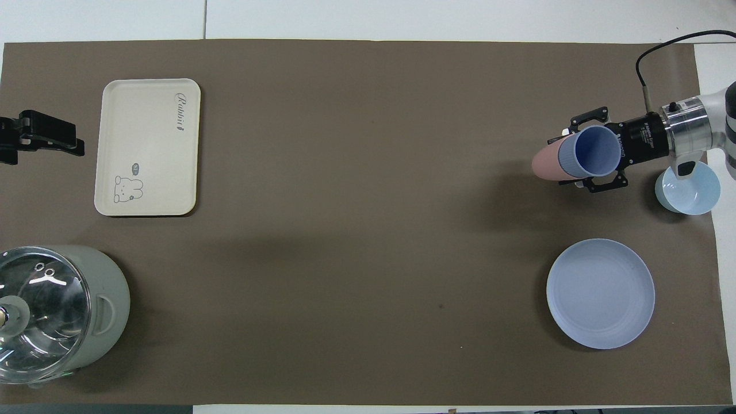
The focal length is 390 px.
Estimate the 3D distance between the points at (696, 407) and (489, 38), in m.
0.896
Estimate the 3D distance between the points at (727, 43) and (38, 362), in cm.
157.2
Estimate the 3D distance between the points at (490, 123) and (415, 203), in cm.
24.8
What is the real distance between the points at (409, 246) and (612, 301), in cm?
44.0
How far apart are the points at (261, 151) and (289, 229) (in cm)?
18.5
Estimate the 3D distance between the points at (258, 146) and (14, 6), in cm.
67.3
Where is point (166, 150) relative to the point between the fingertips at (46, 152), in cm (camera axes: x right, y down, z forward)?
-2.1, -5.2, 34.9
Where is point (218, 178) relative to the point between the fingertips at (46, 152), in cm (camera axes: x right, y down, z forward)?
9.6, 0.9, 34.6
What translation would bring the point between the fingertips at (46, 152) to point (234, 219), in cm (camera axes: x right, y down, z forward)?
13.5, 9.8, 33.2
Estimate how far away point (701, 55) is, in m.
0.899
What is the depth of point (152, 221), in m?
0.848
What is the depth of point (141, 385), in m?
0.810
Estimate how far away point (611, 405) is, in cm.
81.3
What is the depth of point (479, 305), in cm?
83.9
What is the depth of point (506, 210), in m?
0.854
